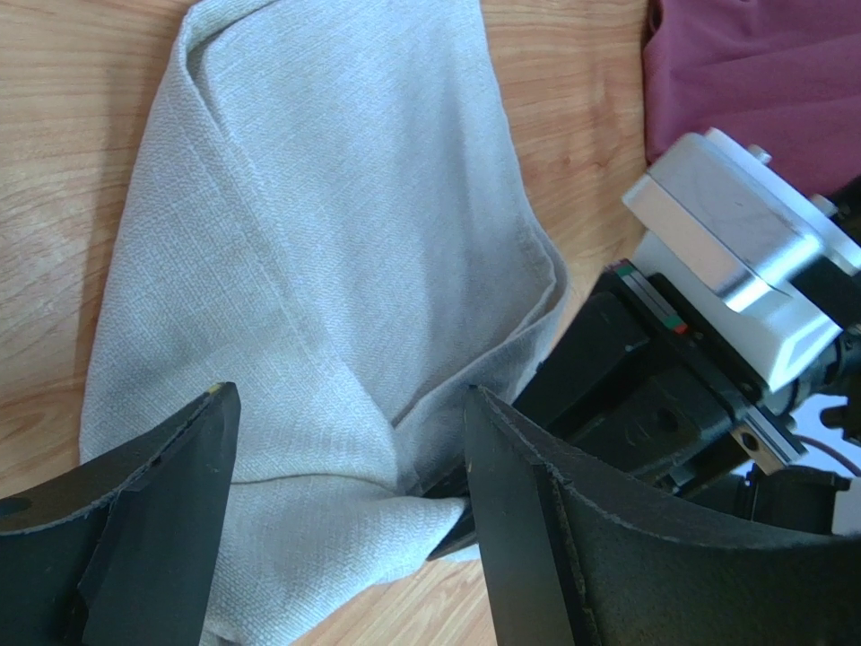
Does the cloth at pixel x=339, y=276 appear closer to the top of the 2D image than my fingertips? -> Yes
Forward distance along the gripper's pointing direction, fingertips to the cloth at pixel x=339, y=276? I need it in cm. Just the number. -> 6.6
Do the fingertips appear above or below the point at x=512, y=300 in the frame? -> Below
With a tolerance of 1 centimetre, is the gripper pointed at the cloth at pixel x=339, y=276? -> No
